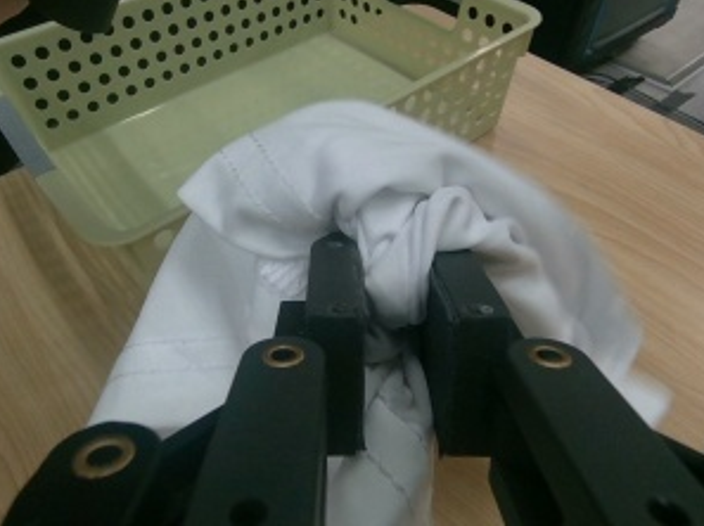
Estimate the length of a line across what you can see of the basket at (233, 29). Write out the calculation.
Actual size ≈ 30.1 cm
Edges: (22, 162), (515, 0)
Apparent size = √((515 - 22)² + (162 - 0)²) = 519 px
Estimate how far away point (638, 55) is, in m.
1.688
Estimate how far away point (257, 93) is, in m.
0.411
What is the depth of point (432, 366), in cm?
8.7
